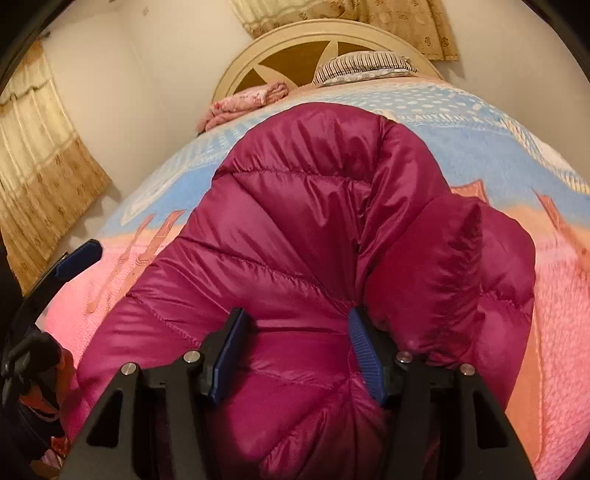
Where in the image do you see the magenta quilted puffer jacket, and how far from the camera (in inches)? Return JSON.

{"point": [313, 229], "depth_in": 4.8}

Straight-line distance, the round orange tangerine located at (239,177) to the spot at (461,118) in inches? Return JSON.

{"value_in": null}

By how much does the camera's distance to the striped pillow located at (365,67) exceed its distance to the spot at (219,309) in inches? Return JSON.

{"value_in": 30.9}

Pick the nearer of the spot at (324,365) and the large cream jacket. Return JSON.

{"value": null}

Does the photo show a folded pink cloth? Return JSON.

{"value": true}

